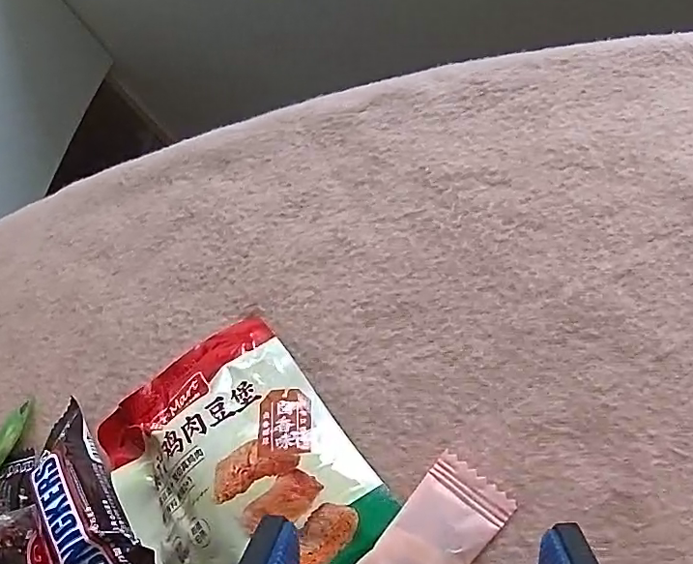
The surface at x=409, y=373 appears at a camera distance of 15.7 cm.
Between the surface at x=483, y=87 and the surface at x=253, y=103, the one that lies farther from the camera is the surface at x=253, y=103.
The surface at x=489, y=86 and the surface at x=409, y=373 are 10.9 cm apart.
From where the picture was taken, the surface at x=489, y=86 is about 20.0 cm away.
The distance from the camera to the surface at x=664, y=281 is 13.9 cm.
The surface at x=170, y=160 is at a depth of 26.0 cm.
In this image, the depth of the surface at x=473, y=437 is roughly 14.0 cm.
